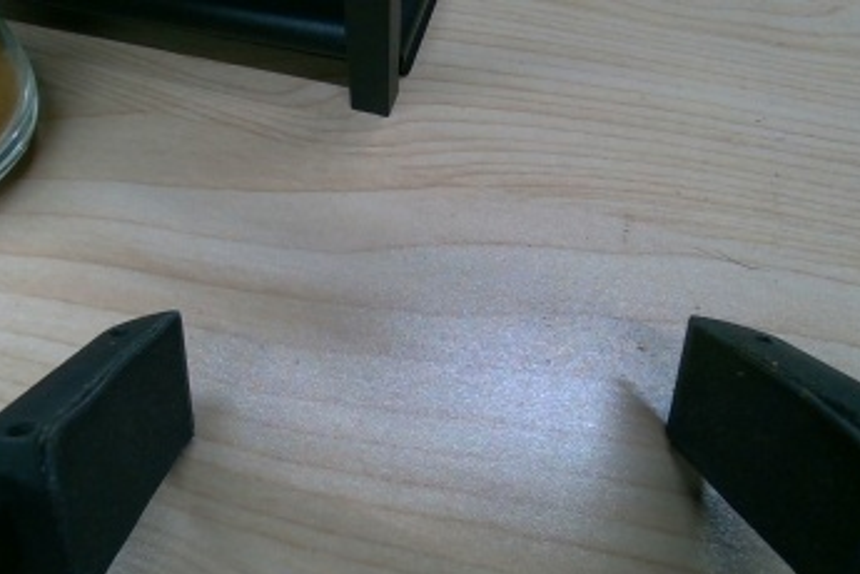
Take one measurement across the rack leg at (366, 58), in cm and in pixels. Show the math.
True size ≈ 1.5 cm
Opposite edges: (347, 58), (397, 58)
Apparent size = 397 - 347 = 50 px
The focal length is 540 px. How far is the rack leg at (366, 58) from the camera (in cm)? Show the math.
Depth = focal length · true size / apparent size = 540 · 1.5 / 50 = 16.2 cm
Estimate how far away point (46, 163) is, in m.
0.18
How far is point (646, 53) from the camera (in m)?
0.18
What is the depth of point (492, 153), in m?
0.17
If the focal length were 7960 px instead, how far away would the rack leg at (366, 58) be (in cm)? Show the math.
Depth = focal length · true size / apparent size = 7960 · 1.5 / 50 = 238.8 cm
